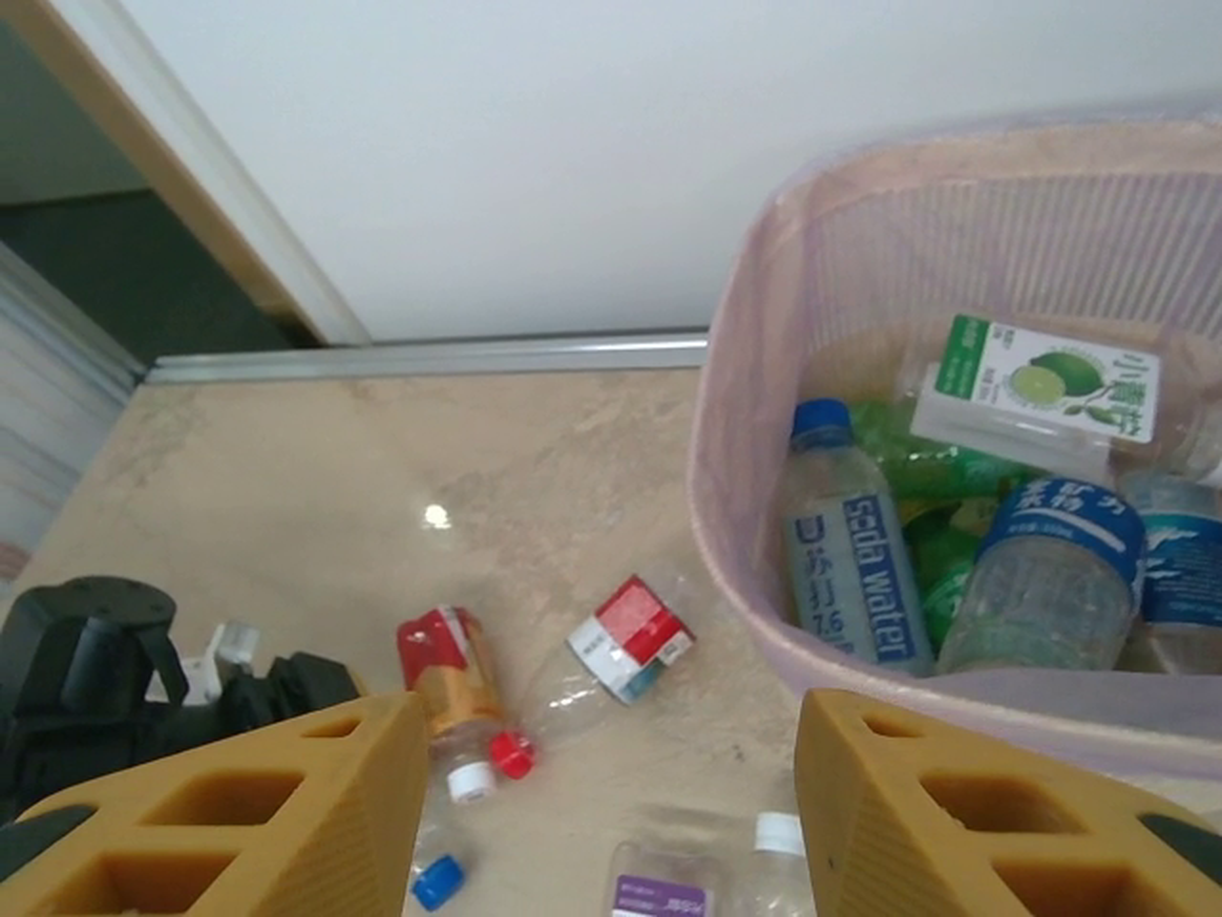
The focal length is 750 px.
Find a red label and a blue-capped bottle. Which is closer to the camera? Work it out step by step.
Red label: pixel (634, 616), depth ≈ 49.4 cm
Blue-capped bottle: pixel (850, 572), depth ≈ 33.7 cm
Comparison: 33.7 < 49.4
Closer: blue-capped bottle
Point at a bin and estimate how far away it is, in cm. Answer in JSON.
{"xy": [1075, 224], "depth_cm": 33.5}
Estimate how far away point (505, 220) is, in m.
0.719
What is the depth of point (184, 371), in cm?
89.0
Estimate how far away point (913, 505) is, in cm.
42.7
